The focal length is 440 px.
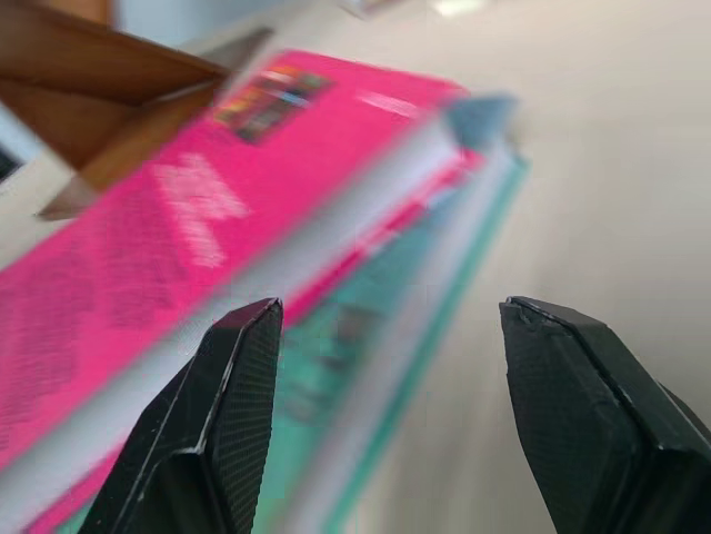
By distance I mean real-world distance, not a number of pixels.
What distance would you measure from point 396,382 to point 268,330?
0.07 m

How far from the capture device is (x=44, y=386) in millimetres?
153

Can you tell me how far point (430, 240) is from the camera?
16.6cm

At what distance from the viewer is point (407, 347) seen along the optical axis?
15.6 cm

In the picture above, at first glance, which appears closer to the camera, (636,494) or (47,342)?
(636,494)

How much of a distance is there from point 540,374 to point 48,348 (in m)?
0.17

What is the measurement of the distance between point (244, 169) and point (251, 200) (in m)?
0.02

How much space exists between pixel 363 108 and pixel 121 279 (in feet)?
0.39

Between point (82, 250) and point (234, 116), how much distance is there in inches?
3.89

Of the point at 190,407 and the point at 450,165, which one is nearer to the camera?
the point at 190,407

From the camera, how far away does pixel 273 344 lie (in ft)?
0.30

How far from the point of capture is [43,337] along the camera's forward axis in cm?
17.2

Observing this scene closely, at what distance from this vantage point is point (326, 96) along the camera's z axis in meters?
0.20

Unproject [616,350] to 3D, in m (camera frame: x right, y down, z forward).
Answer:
(0.042, 0.013, 0.068)

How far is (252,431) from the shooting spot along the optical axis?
0.07 metres

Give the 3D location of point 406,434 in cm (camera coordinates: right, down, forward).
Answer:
(1.9, 5.3, 13.9)

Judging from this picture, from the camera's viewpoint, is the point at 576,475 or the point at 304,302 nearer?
the point at 576,475

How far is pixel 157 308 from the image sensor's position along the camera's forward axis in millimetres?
151

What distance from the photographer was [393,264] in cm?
16.4

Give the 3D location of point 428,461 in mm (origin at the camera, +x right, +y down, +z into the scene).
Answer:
(24, 57, 131)
